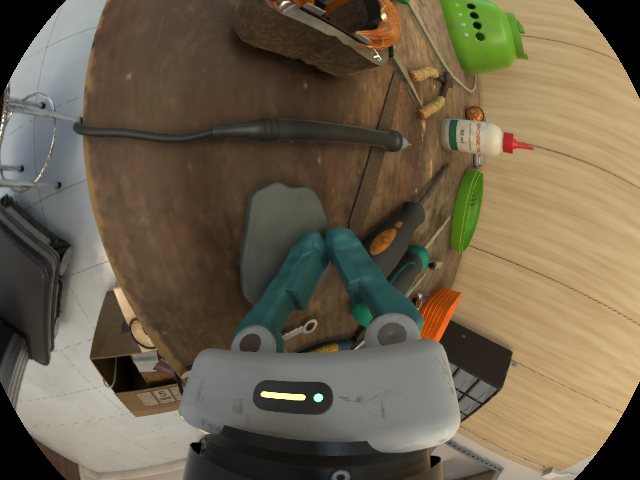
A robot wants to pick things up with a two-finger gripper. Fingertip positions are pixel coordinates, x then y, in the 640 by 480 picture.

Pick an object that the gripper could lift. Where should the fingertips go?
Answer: [[272, 164], [274, 100]]

